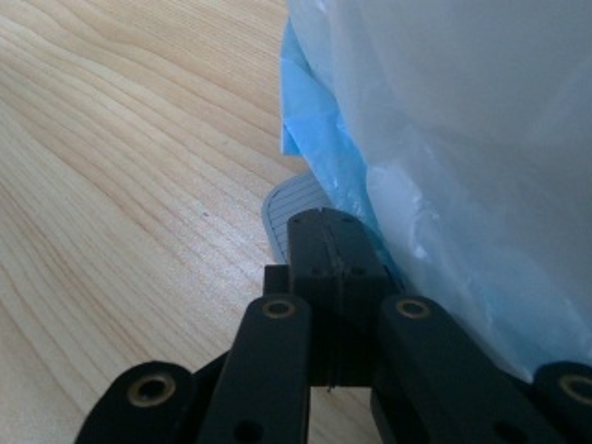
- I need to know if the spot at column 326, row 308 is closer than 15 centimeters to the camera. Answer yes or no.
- Yes
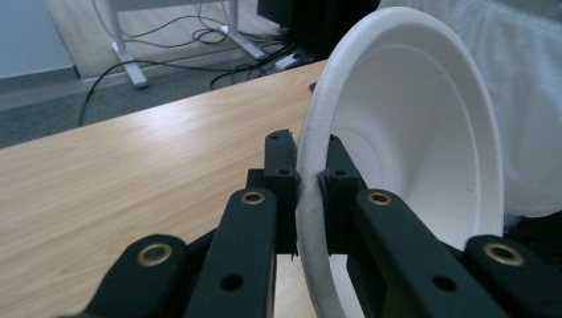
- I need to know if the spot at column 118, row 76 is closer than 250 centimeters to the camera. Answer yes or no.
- Yes
